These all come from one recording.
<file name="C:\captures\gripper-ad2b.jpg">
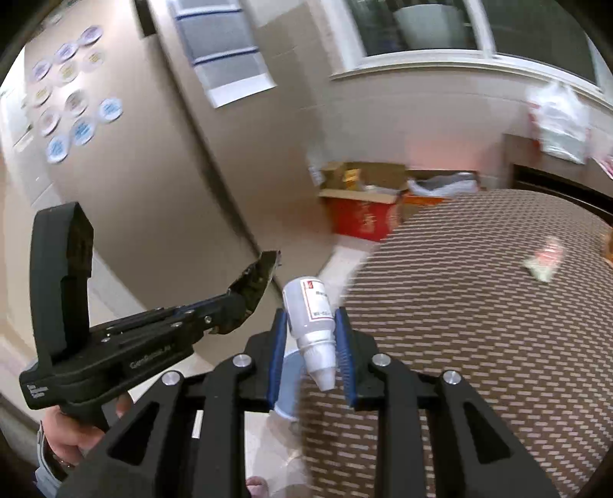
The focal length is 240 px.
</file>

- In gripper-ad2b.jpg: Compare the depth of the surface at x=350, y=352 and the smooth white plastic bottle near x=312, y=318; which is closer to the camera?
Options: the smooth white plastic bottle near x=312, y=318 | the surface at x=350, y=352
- the surface at x=350, y=352
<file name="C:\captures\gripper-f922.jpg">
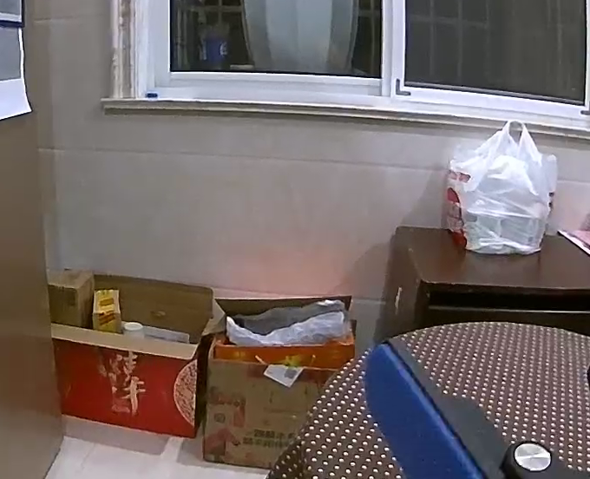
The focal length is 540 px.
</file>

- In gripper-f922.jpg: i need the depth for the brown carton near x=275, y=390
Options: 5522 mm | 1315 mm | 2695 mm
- 1315 mm
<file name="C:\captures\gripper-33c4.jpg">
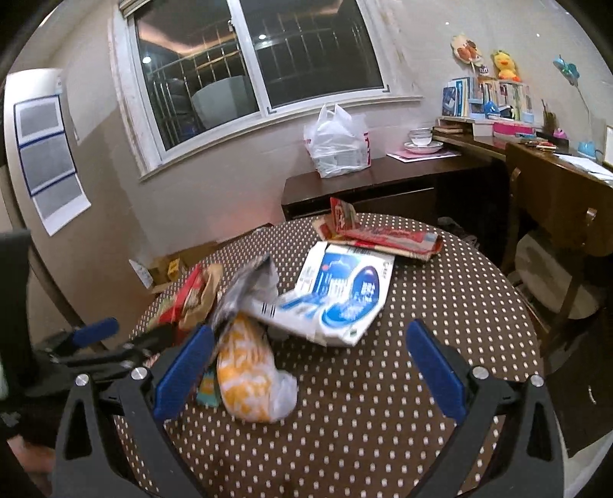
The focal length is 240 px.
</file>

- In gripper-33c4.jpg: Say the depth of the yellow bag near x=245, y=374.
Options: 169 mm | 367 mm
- 169 mm
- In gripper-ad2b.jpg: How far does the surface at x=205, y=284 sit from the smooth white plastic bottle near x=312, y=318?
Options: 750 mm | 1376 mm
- 750 mm
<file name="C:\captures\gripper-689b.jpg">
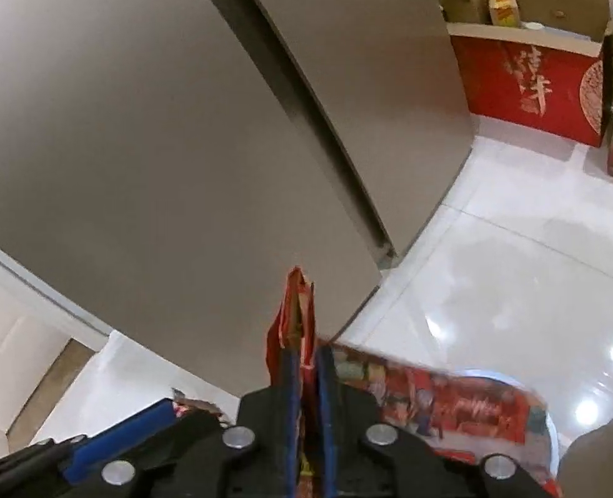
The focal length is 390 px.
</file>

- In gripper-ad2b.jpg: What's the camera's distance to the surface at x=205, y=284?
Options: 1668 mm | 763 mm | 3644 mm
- 763 mm
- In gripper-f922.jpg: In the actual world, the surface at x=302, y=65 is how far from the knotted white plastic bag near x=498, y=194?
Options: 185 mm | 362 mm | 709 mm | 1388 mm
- 709 mm
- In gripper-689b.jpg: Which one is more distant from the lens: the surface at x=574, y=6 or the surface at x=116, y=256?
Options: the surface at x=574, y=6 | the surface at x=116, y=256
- the surface at x=574, y=6
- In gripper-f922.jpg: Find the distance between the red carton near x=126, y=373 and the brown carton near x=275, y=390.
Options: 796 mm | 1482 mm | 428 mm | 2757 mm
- 428 mm
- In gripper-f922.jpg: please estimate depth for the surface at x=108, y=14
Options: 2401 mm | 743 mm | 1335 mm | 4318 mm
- 1335 mm
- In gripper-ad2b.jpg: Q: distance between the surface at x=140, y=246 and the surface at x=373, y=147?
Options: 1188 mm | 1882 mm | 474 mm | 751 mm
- 1188 mm
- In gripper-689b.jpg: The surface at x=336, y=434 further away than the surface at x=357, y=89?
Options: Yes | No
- No
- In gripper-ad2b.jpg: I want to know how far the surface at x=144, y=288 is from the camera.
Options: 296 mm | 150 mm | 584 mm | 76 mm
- 584 mm
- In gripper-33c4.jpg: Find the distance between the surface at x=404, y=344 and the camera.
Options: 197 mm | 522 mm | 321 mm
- 197 mm
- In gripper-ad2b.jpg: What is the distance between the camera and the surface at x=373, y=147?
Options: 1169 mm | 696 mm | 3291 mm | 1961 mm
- 1169 mm
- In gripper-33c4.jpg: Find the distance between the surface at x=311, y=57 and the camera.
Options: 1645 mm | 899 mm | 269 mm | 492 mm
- 899 mm
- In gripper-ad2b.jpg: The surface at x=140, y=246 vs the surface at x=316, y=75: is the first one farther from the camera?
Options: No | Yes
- No
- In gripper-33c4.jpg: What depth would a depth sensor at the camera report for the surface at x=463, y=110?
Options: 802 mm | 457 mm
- 802 mm
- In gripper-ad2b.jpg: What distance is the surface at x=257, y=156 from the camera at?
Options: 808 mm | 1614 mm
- 808 mm
